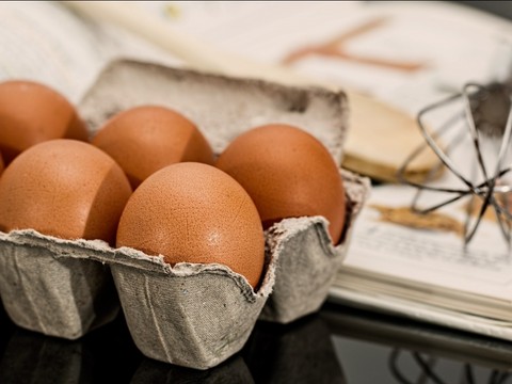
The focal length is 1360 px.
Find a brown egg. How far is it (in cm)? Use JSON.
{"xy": [195, 220], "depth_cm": 40.7}
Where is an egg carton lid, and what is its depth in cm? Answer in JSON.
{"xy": [218, 101], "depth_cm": 51.8}
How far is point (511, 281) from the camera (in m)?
0.486
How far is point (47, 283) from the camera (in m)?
0.429
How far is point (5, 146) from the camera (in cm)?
46.9
